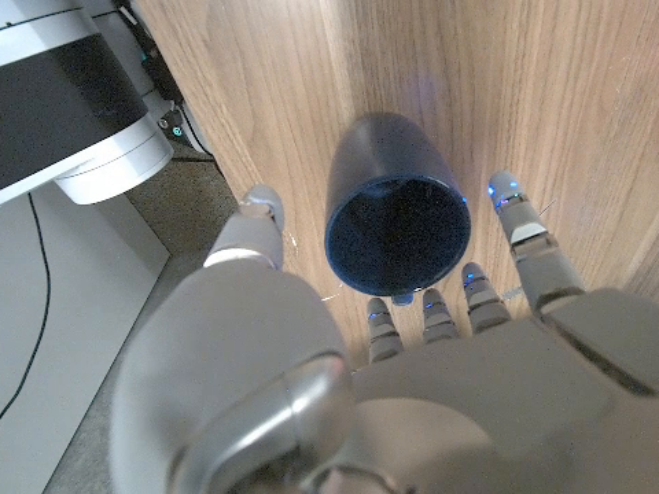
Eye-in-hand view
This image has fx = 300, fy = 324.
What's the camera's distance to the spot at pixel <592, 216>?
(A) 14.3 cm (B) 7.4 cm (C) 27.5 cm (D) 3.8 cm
C
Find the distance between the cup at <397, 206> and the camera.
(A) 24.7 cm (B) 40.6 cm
A
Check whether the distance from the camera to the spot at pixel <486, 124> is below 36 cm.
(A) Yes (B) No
A
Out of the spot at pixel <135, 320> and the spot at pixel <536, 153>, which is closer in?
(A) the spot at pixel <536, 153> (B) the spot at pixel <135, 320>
A
